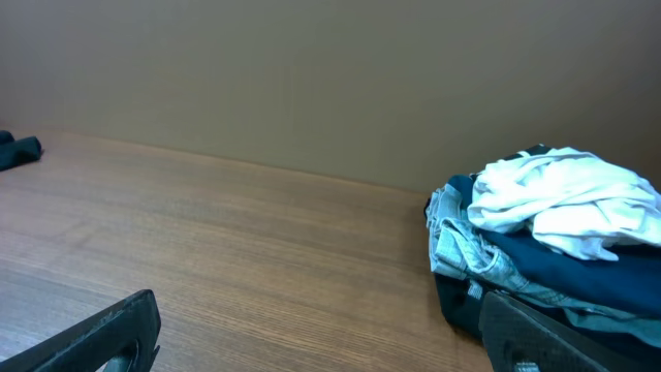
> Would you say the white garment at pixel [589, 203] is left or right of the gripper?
Easy: right.
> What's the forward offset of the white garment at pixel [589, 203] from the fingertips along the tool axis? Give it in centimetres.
Approx. 22.4 cm.
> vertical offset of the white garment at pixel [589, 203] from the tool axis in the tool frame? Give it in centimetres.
It's 8.3 cm down in the gripper's frame.
